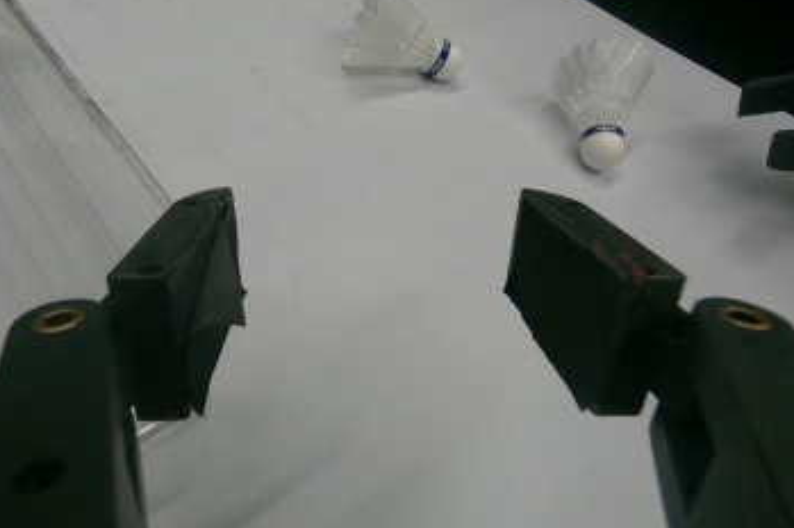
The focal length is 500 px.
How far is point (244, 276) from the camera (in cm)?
21.2
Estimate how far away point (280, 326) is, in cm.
20.0
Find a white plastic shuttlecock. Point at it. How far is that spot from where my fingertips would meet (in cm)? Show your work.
Where the fingertips would meet: pixel (373, 236), depth: about 10.8 cm
White plastic shuttlecock: pixel (599, 78), depth: about 31.2 cm
Forward = object depth - fingertip depth = 31.2 - 10.8 = 20.4 cm
Right of the fingertips: about 15.3 cm
Down from the fingertips: about -11.0 cm
Distance = sqrt(forward^2 + right^2 + down^2) = sqrt(20.4^2 + 15.3^2 + (-11.0)^2) = 27.8 cm
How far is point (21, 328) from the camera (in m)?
0.071
